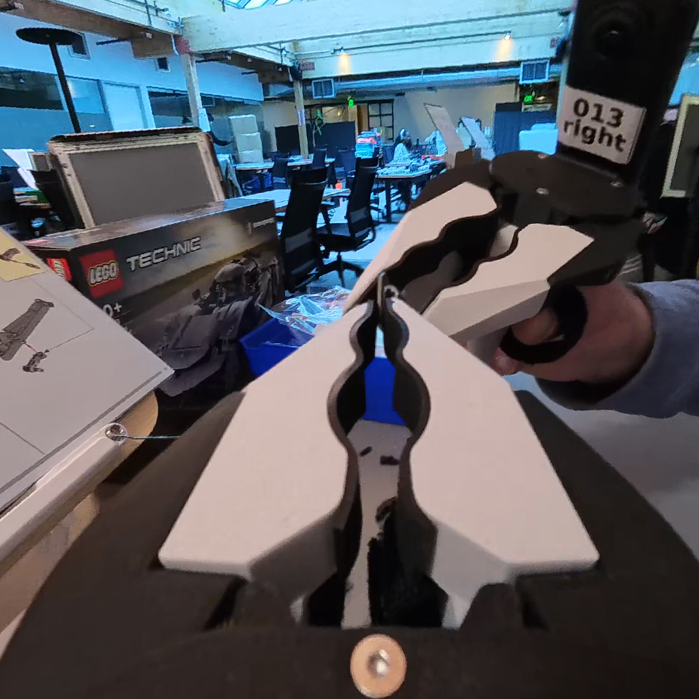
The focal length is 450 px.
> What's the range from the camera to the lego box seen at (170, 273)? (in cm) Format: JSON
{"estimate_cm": 52.8}
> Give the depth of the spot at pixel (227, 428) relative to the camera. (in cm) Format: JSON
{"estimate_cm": 8.8}
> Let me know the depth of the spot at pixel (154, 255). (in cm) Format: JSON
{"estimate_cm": 50.4}
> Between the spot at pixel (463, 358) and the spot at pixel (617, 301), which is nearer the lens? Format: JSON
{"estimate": "spot at pixel (463, 358)"}
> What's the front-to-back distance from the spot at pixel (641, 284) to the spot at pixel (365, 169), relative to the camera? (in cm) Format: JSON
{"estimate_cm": 300.2}
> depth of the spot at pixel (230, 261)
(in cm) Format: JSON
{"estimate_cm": 63.2}
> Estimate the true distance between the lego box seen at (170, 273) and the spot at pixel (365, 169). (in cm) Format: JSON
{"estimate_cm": 305.2}
